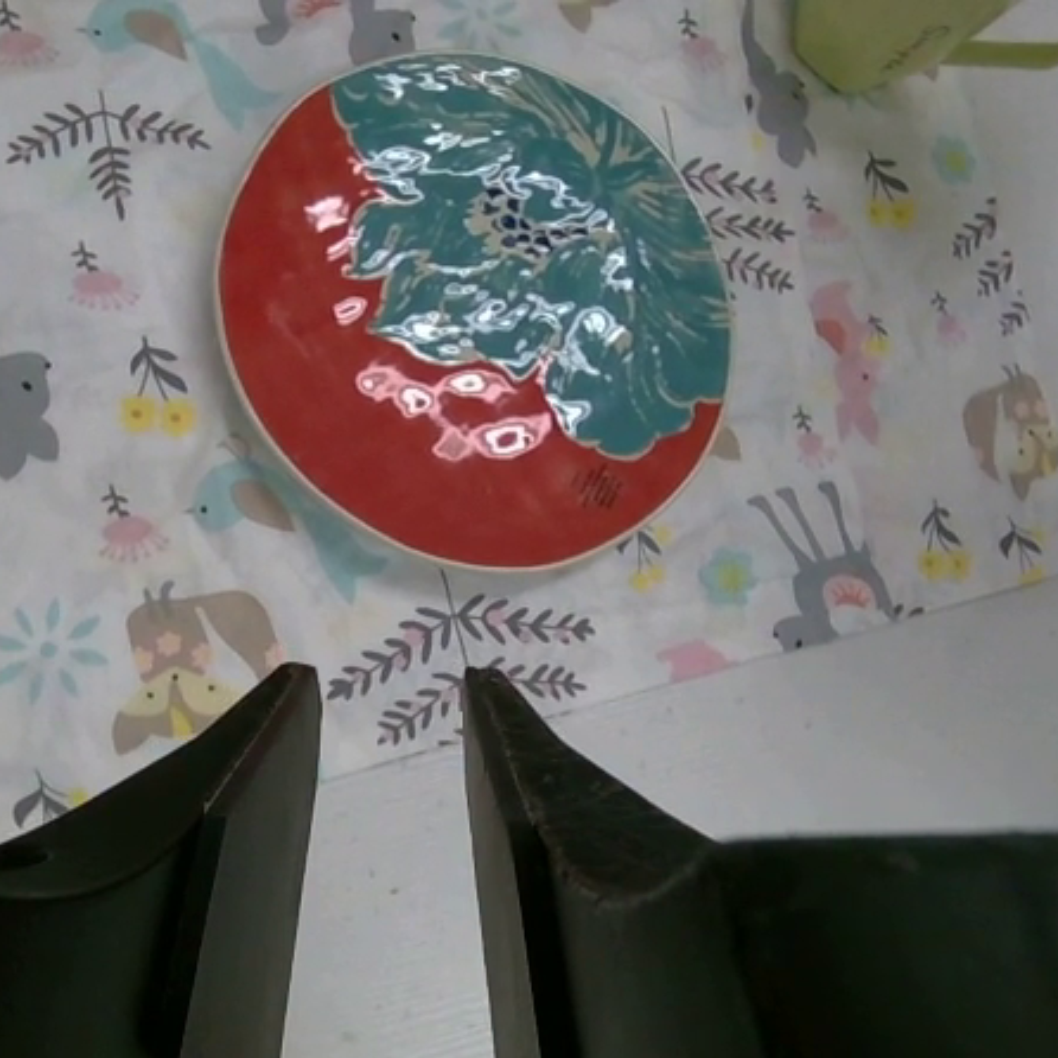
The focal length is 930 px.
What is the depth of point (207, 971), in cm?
8.2
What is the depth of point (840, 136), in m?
0.444
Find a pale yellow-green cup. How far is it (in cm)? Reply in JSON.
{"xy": [859, 46], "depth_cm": 41.4}
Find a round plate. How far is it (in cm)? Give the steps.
Pixel: (475, 319)
Endpoints: (257, 162), (701, 458)
Apparent size = sqrt((701 - 257)**2 + (458 - 162)**2) = 534 px
Real size ~ 21.2 cm
Depth = focal length * real size / apparent size = 930 * 21.2 / 534 = 36.9 cm
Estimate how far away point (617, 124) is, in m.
0.394
